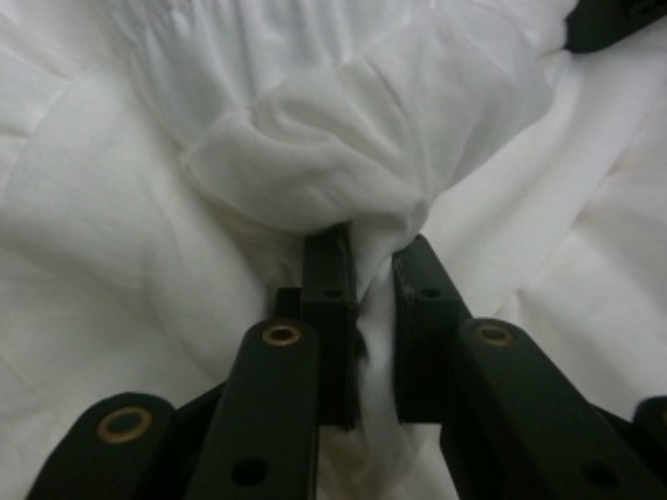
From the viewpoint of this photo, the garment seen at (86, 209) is 9.9 cm away.
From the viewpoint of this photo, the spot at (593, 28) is 15.0 cm away.
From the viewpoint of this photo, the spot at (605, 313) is 12.2 cm away.
